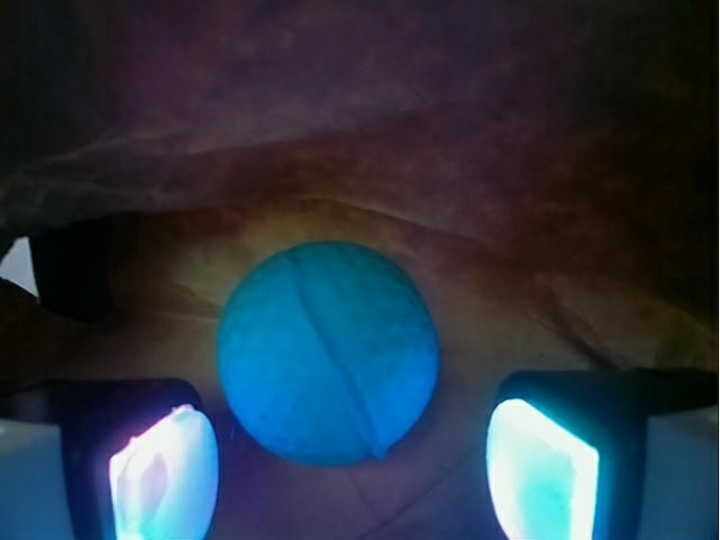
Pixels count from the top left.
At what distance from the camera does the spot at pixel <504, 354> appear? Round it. 9 cm.
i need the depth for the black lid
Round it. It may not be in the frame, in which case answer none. none
